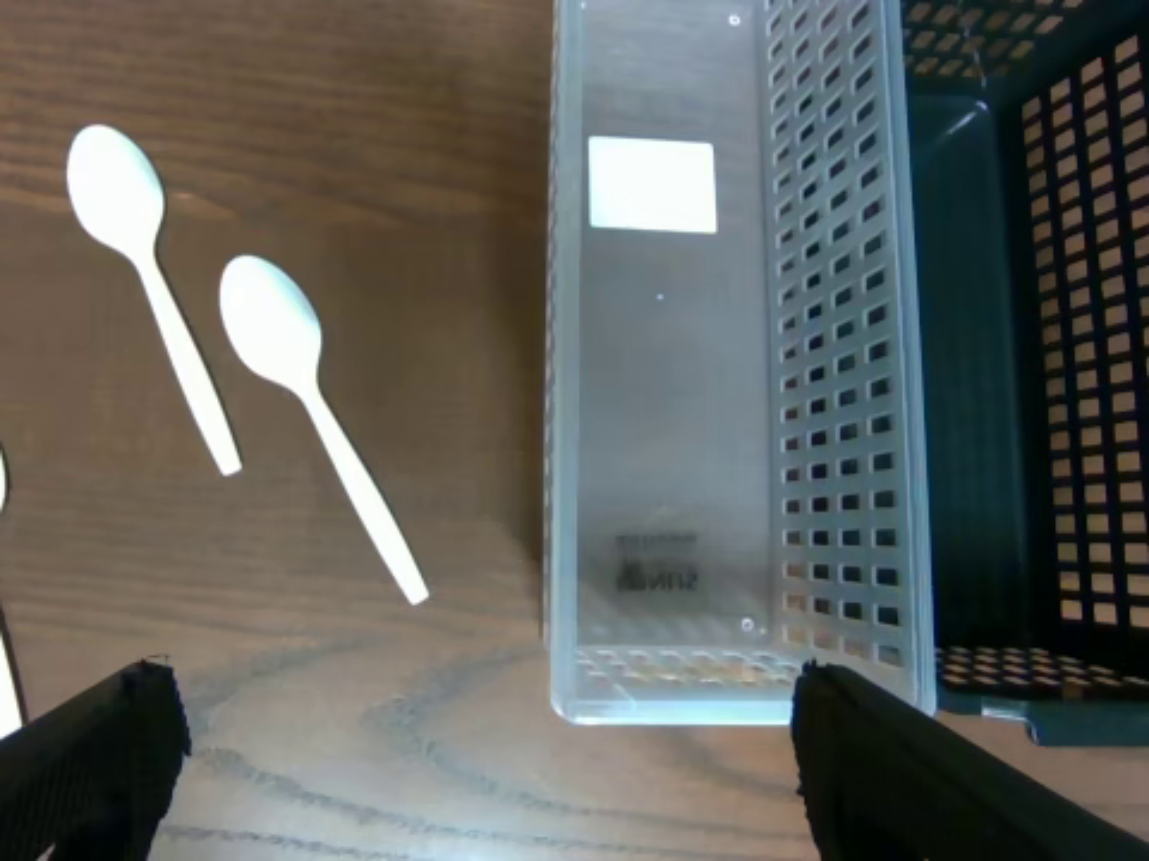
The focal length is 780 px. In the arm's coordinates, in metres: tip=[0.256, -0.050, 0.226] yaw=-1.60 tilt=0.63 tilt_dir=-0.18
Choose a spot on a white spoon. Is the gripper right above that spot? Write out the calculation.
White spoon: pixel (264, 302)
Going straight down, the gripper lands at: (414, 601)
Error right in the picture ≈ -0.068 m
Error up in the picture ≈ 0.128 m
Picture right, in the arm's axes = (cos(yaw), sin(yaw)) = (cos(-1.60), sin(-1.60)) = (-0.029, -1.000)
Picture up, in the arm's axes = (-sin(yaw), cos(yaw)) = (1.000, -0.029)
Move = error right * picture right + error up * picture up = -0.068 * (-0.029, -1.000) + 0.128 * (1.000, -0.029) = (0.130, 0.064) m
Goal = tip + move = (0.256, -0.050) + (0.130, 0.064) = (0.386, 0.014) m
Length of the move = sqrt(0.130^2 + 0.064^2) = 0.145 m
Lined up (within 0.02 m)? 0.145 >= 0.02, so no
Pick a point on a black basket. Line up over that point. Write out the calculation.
Black basket: pixel (1078, 407)
Going straight down, the gripper lands at: (414, 601)
Error right in the picture ≈ 0.285 m
Error up in the picture ≈ 0.084 m
Picture right, in the arm's axes = (cos(yaw), sin(yaw)) = (cos(-1.60), sin(-1.60)) = (-0.029, -1.000)
Picture up, in the arm's axes = (-sin(yaw), cos(yaw)) = (1.000, -0.029)
Move = error right * picture right + error up * picture up = 0.285 * (-0.029, -1.000) + 0.084 * (1.000, -0.029) = (0.076, -0.287) m
Goal = tip + move = (0.256, -0.050) + (0.076, -0.287) = (0.332, -0.337) m
Length of the move = sqrt(0.076^2 + (-0.287)^2) = 0.297 m
Lined up before the move (within 0.02 m)? 0.297 >= 0.02, so no
